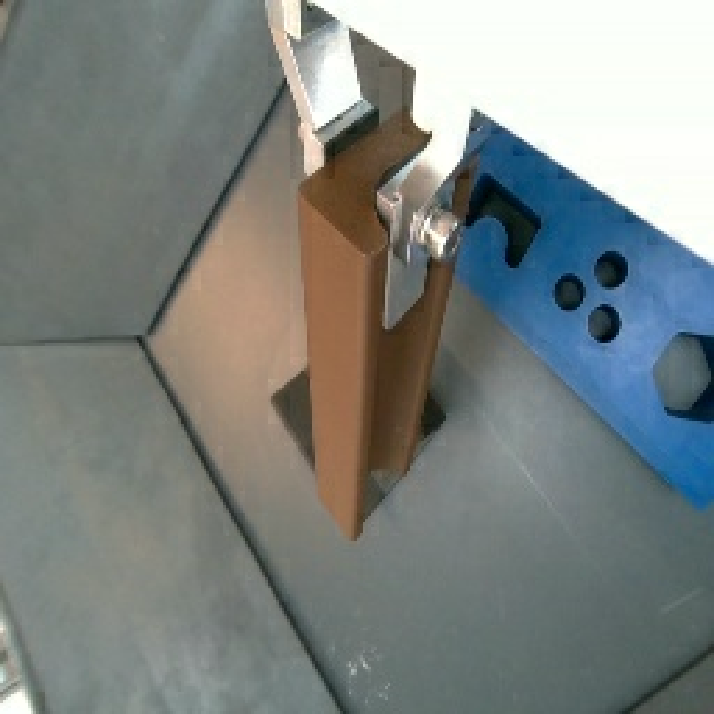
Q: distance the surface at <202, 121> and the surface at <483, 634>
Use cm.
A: about 44.3 centimetres
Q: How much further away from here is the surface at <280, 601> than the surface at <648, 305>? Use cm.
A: about 18.1 centimetres
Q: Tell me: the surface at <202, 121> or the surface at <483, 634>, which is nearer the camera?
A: the surface at <483, 634>
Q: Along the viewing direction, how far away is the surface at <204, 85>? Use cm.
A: about 41.8 centimetres
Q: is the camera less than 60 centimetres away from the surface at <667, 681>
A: yep
